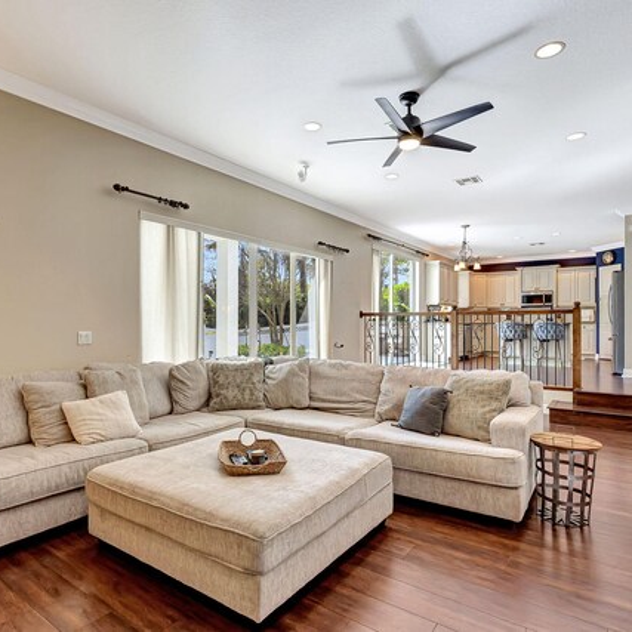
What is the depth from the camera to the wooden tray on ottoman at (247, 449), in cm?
255.6
